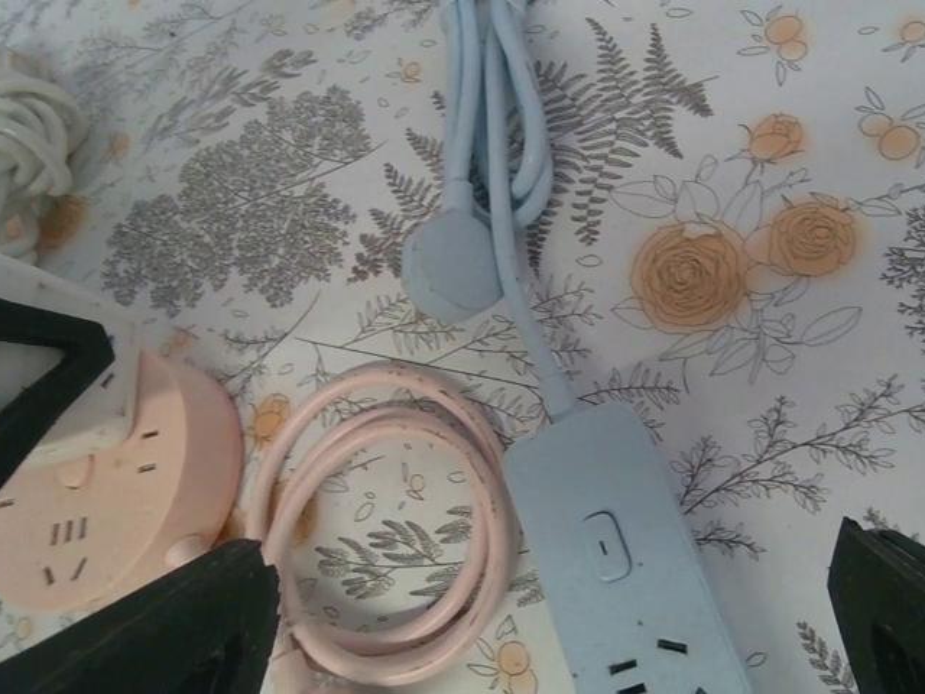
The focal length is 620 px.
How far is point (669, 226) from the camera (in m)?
0.219
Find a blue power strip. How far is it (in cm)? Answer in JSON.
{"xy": [646, 642], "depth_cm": 16.2}
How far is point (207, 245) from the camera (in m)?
0.286
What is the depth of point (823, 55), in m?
0.218
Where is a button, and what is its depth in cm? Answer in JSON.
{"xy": [603, 538], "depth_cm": 17.2}
